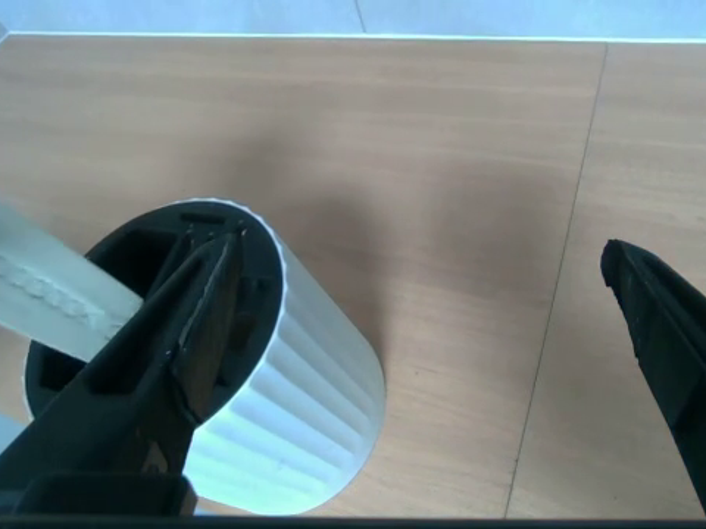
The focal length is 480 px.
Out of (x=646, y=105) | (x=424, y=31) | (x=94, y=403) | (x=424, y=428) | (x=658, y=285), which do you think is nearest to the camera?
(x=94, y=403)

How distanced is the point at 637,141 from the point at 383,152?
0.876 feet

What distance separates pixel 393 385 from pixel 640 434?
0.19 m

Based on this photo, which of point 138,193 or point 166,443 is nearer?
point 166,443

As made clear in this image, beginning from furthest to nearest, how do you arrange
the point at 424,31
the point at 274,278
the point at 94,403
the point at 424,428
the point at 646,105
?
1. the point at 424,31
2. the point at 646,105
3. the point at 424,428
4. the point at 274,278
5. the point at 94,403

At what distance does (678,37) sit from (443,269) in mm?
395

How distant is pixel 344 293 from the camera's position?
1.520 ft

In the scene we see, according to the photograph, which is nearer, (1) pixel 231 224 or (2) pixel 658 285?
(2) pixel 658 285

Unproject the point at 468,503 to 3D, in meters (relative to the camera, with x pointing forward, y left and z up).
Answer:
(0.339, -0.082, -0.170)

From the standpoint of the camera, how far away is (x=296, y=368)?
9.89 inches

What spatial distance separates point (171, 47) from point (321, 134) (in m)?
0.40

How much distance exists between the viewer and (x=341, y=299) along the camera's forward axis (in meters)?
0.46

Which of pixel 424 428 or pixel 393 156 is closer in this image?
pixel 424 428

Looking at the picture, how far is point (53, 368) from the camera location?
257mm

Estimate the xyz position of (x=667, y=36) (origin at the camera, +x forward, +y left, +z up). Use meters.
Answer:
(0.524, -0.357, 0.261)

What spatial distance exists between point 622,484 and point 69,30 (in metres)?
1.11

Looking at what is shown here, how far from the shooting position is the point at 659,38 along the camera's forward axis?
0.53 m

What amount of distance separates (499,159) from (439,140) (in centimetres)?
7.5

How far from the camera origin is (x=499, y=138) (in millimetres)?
518

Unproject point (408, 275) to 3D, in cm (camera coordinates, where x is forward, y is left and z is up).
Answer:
(45.6, -5.2, -1.0)

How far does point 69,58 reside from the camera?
89.7cm

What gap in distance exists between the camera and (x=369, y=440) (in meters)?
0.37

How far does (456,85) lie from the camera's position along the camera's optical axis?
0.58m
